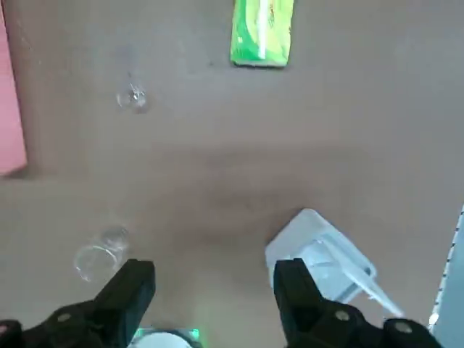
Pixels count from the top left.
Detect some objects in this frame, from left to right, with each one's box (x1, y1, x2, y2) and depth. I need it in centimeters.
1. pink box: [0, 7, 27, 175], 50.8 cm
2. small clear glass object: [74, 227, 128, 282], 62.0 cm
3. small clear glass object: [117, 83, 148, 113], 52.5 cm
4. green snack packet: [231, 0, 294, 67], 43.0 cm
5. white plastic container: [265, 209, 403, 317], 57.8 cm

